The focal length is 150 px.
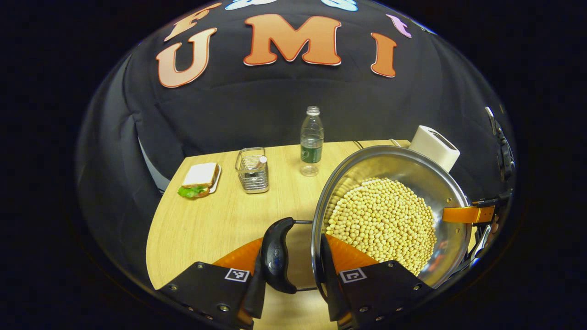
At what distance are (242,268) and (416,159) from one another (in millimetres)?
250

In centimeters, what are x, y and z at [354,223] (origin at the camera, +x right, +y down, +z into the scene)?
(7.5, 7.8, 15.6)

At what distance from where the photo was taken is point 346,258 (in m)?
0.08

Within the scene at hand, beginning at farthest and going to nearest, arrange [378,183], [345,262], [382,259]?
[378,183] > [382,259] > [345,262]

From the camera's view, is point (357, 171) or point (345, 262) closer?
point (345, 262)

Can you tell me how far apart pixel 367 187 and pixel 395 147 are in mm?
77

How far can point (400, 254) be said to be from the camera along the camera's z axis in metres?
0.12

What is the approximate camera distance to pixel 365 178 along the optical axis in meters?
0.19

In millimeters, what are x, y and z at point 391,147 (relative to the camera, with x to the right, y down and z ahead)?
(136, -31, 167)

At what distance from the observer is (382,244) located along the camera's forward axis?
0.14 meters

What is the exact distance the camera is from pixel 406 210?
0.16 meters

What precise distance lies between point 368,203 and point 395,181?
0.07 m

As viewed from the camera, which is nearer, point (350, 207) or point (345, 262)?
point (345, 262)

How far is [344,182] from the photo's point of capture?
171 millimetres

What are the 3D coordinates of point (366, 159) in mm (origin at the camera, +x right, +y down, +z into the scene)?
(92, -11, 167)

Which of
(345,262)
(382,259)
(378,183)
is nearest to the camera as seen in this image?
(345,262)

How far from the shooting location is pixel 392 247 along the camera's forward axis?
0.425 feet

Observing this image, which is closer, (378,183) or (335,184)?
(335,184)

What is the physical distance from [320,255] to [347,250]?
0.073ft

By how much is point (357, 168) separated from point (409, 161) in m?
0.09

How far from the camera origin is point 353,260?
7.8 cm

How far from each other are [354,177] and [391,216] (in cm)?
8.7

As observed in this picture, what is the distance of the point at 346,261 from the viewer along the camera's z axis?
7.9 centimetres
